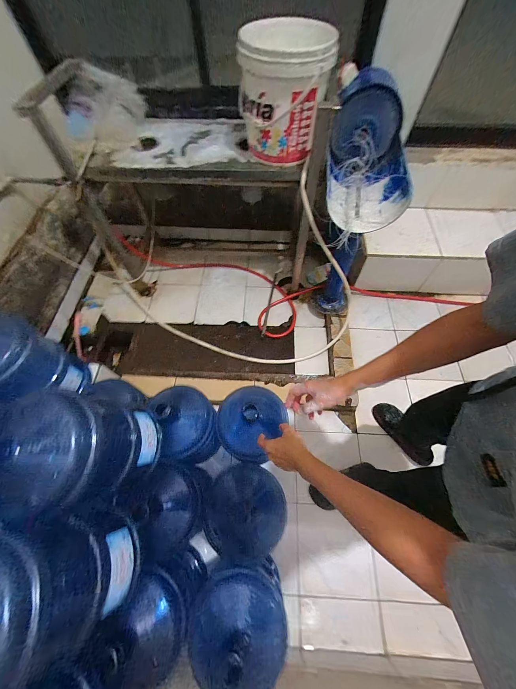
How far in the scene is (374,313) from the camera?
60.43 inches

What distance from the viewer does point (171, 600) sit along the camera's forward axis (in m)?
0.68

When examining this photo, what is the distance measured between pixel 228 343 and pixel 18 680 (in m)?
1.17

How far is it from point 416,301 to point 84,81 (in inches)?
74.93

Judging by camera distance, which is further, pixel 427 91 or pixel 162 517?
pixel 427 91

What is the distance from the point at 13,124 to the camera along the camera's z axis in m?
1.06

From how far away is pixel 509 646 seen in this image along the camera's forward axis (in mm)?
200

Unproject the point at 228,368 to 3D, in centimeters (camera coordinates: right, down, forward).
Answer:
(-15.4, 12.9, 135.1)

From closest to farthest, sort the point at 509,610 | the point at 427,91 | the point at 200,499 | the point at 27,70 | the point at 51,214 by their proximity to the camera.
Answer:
the point at 509,610, the point at 200,499, the point at 27,70, the point at 427,91, the point at 51,214

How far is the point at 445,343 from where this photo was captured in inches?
16.11

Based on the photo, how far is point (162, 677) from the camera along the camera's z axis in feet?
2.10

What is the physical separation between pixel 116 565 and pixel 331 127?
1.49 metres

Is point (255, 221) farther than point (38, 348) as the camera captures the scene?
Yes

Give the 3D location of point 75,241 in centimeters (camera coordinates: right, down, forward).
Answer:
(-105.4, -59.3, 146.9)

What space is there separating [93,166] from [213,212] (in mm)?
603

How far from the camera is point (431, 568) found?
27.5cm

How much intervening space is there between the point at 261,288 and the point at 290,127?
2.778 ft

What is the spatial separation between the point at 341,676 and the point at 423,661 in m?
0.30

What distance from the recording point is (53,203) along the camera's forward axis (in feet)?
4.35

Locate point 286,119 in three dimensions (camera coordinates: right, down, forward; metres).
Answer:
(0.093, -0.742, 0.838)

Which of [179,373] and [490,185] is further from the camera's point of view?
[490,185]

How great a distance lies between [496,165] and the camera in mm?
1418

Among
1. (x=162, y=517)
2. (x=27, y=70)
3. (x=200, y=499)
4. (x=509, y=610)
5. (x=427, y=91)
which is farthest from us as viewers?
(x=427, y=91)
